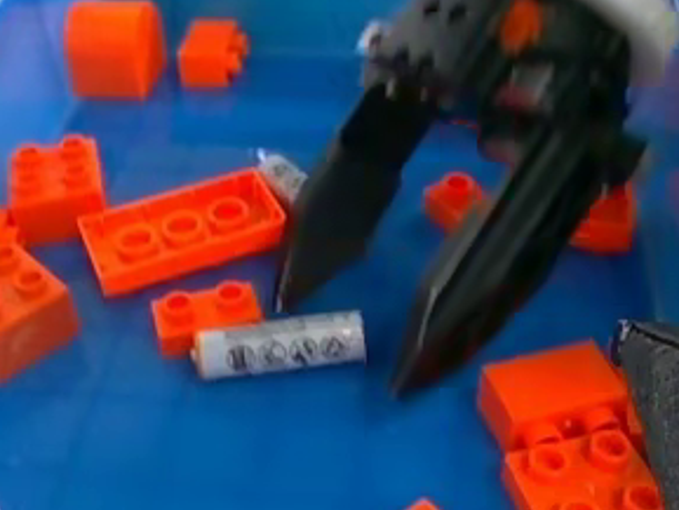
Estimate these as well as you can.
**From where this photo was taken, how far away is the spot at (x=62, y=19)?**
About 34.8 cm.

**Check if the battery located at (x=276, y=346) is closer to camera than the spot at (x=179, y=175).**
Yes.

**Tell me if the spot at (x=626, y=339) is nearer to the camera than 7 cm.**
No.

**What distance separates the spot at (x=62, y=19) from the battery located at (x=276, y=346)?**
About 17.9 cm.

